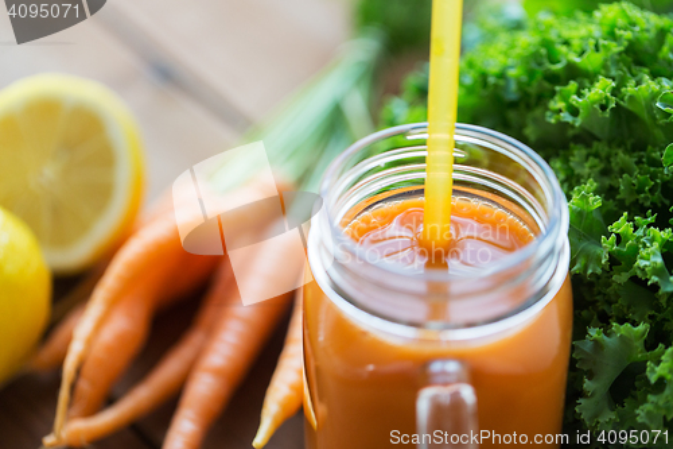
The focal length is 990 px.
Q1. Give me the range from the camera to the carrot at (124, 277).
(A) 0.74 meters
(B) 0.40 meters
(C) 0.21 meters
A1. B

Q2. Camera distance of the jar handle?
(A) 0.02 meters
(B) 0.12 meters
(C) 0.05 meters
(D) 0.25 meters
A2. D

